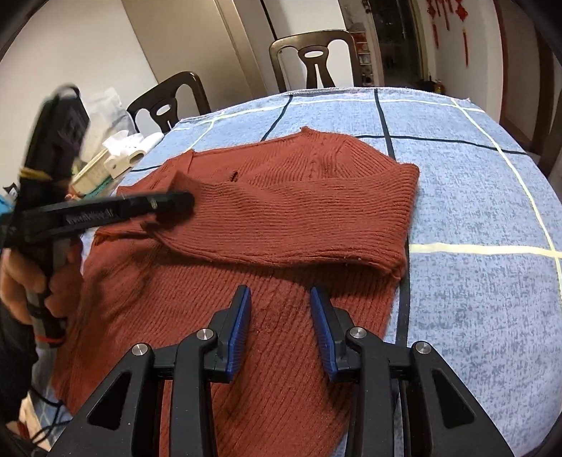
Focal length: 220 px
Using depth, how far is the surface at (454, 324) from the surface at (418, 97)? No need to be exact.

They're about 0.39 m apart.

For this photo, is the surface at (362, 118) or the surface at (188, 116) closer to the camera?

the surface at (362, 118)

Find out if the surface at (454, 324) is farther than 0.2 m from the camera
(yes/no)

No

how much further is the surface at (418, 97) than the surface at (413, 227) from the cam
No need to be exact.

by 0.16 m

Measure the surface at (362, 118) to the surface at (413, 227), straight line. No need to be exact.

Looks like 0.20 m.

